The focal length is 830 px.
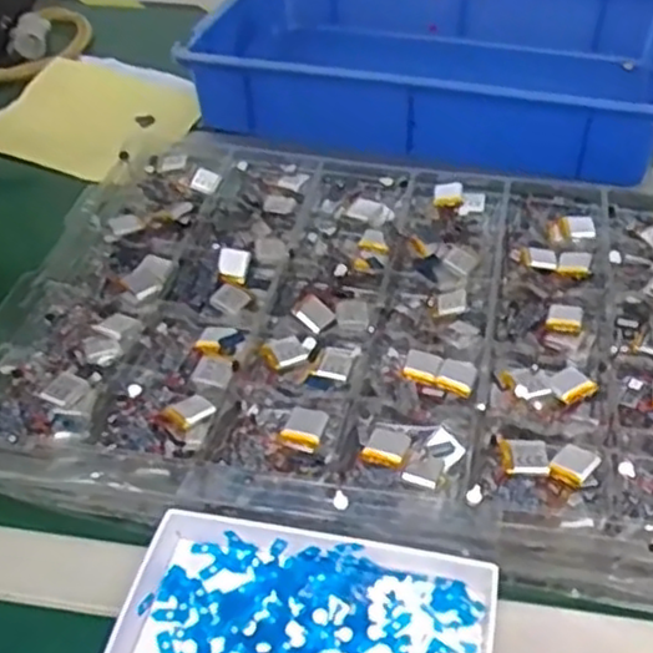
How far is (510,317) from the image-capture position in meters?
0.518

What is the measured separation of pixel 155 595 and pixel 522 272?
0.310 metres

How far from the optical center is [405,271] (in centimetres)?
56.4

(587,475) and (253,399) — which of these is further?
(253,399)

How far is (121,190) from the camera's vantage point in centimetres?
63.6

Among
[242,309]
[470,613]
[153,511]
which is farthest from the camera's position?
[242,309]

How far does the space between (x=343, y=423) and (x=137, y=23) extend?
845 mm

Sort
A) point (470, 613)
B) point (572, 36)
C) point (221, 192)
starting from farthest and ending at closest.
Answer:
point (572, 36)
point (221, 192)
point (470, 613)

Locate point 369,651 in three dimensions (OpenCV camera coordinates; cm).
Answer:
(2.1, 16.0, 40.5)

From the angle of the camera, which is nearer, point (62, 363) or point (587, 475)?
point (587, 475)

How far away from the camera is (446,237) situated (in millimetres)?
584

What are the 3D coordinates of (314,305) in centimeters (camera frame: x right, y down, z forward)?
(-0.7, -1.3, 53.5)

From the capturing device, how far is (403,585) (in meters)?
0.426

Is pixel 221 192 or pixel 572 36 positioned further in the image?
pixel 572 36

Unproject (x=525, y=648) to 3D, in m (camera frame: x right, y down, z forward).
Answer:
(0.098, 0.159, 0.403)

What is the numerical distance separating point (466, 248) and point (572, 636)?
0.884ft

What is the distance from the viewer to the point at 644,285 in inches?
21.16

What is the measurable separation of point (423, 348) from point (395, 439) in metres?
0.082

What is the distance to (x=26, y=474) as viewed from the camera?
0.469m

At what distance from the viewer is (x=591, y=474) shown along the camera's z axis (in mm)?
421

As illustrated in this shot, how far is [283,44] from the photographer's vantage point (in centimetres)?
95.2

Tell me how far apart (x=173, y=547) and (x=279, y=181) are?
30.5 centimetres

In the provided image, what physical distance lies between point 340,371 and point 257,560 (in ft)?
0.384
